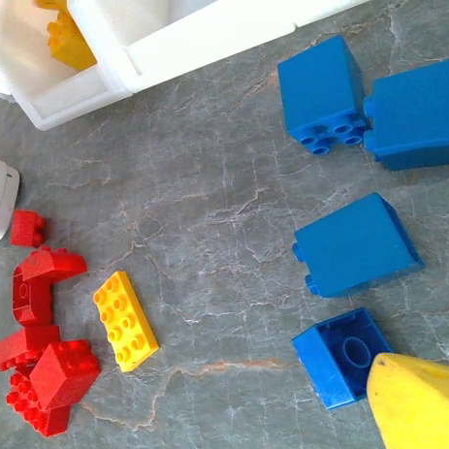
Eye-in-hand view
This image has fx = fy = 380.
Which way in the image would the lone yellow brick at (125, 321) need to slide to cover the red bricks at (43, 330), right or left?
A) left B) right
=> A
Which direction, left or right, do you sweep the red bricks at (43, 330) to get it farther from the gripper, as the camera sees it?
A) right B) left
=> B
